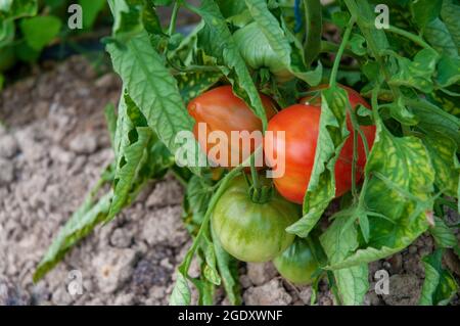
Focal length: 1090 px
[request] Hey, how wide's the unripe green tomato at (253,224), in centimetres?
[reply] 6.2 centimetres.
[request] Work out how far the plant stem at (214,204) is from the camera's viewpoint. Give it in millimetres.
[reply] 885 millimetres.
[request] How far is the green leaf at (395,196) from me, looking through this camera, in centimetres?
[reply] 82.8 centimetres.
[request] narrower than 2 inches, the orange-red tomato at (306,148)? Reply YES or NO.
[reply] NO.
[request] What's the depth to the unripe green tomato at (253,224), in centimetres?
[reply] 90.8 centimetres.
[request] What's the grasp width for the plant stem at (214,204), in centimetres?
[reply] 0.5 centimetres.
